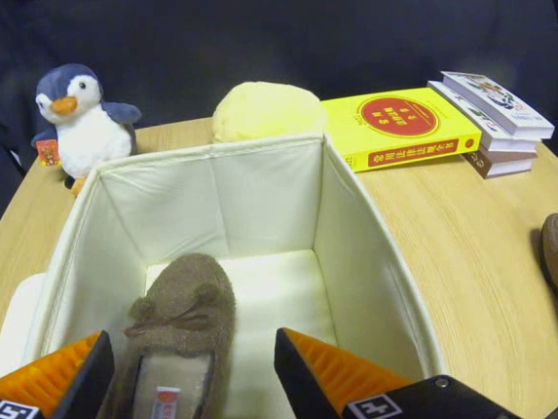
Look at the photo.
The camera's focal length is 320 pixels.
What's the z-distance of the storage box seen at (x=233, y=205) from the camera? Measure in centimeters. It's 28 cm away.
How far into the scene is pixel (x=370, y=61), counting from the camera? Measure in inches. Close to 24 in.
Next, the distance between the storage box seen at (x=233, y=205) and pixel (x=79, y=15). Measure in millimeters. About 577 mm, straight-line.
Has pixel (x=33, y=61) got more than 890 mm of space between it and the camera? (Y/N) N
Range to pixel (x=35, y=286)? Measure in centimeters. That's 30 cm.
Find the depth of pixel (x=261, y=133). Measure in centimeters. I'd estimate 39 cm.
